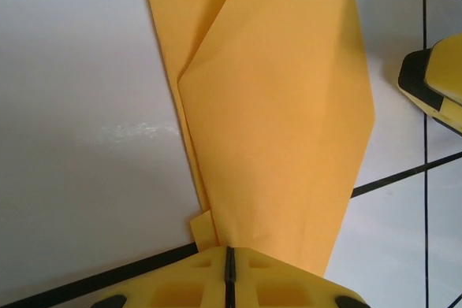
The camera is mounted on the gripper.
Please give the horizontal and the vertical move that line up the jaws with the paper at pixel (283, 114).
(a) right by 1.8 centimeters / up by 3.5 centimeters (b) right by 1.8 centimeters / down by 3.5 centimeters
a
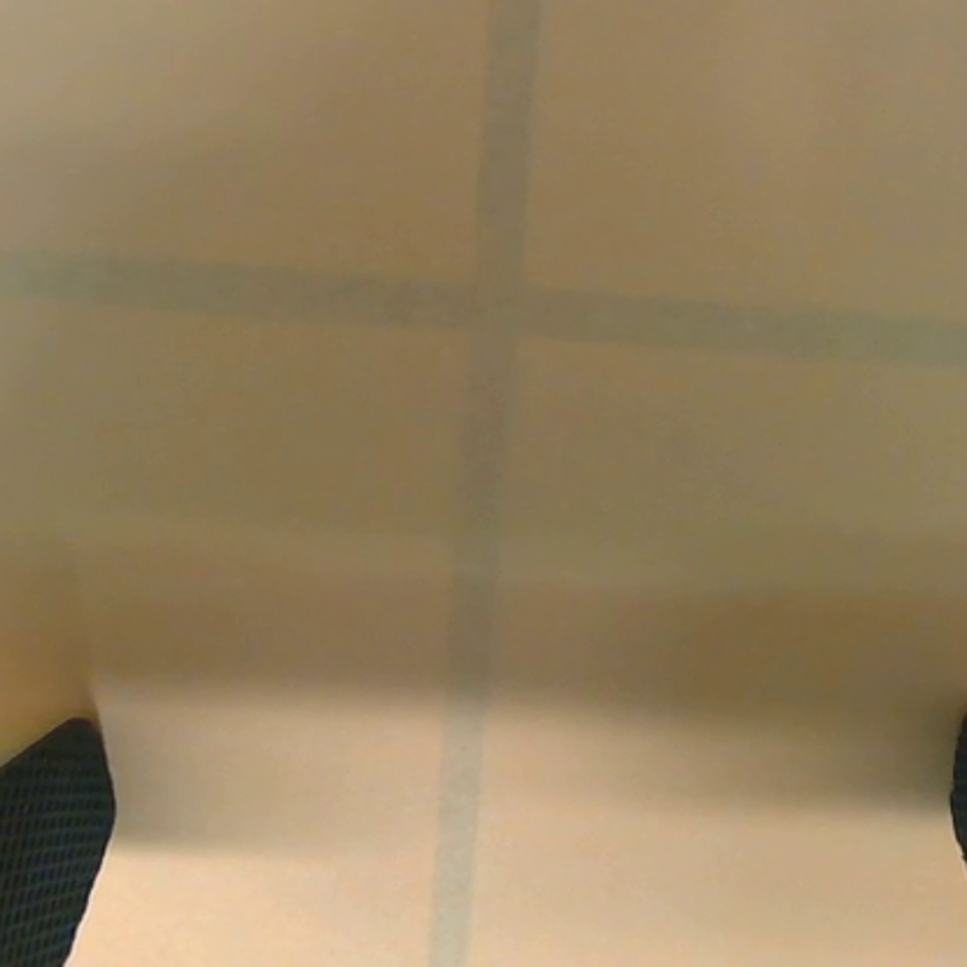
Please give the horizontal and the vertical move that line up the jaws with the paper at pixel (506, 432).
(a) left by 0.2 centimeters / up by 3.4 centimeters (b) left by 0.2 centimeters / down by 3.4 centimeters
a
